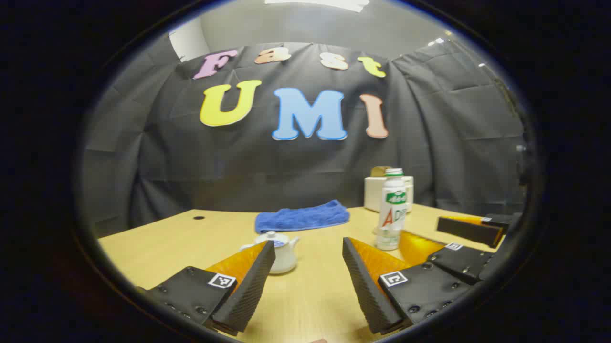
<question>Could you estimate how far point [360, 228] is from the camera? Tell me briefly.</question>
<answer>Roughly 44.6 centimeters from the viewpoint.</answer>
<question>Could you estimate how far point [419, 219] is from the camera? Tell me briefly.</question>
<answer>Roughly 41.4 centimeters from the viewpoint.</answer>
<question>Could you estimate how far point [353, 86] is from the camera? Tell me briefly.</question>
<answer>Roughly 70.1 centimeters from the viewpoint.</answer>
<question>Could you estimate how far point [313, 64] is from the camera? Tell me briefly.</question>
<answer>Roughly 68.9 centimeters from the viewpoint.</answer>
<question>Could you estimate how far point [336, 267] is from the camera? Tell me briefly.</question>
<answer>Roughly 24.0 centimeters from the viewpoint.</answer>
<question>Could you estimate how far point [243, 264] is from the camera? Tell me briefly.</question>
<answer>Roughly 8.7 centimeters from the viewpoint.</answer>
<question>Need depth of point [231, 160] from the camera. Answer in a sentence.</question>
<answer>The camera is 69.1 centimeters from point [231, 160].</answer>
